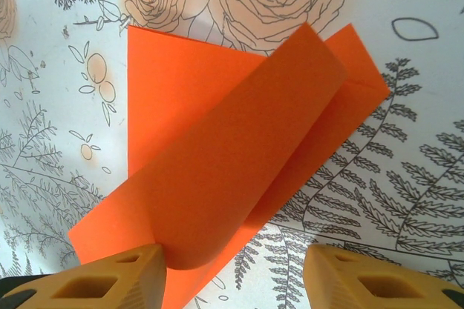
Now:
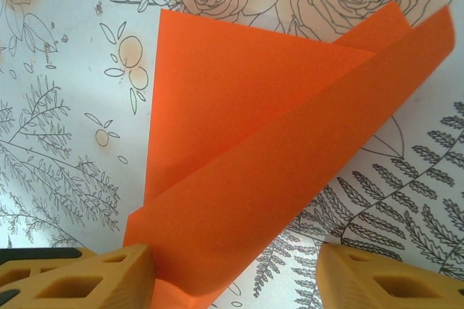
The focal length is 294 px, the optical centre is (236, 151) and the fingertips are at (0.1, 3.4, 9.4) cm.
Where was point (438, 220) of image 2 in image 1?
[385, 193]
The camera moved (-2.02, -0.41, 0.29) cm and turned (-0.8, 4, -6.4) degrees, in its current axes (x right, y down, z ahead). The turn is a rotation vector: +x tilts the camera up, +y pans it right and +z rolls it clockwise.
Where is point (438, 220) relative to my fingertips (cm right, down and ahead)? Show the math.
Same point in image 1: (385, 193)
Lens distortion: small
Without the rotation = (385, 193) rotated by (0.8, -4, 6.4) degrees = (355, 202)
Shift in x = 355 - 438 = -83 px
Pixels from centre = 355 - 236 = 119 px
Depth = (focal length * move right - pixels from centre * move ahead) / shift = (294 * (-2.02) - 119 * 0.29) / (-83) = (-593.88 - 34.51) / (-83) = -628.39 / (-83) = 7.6 cm
Right of the camera = (x - centre x) * depth / focal length = (438 - 236) * 7.6 / 294 = 5.2 cm
Down from the camera = (y - centre y) * depth / focal length = (220 - 151) * 7.6 / 294 = 1.8 cm
From the fingertips = (right, down, depth) - fingertips = (5.2, 1.8, 7.6) - (0.1, 3.4, 9.4) = (5.1, -1.6, -1.8) cm
Between the fingers? no
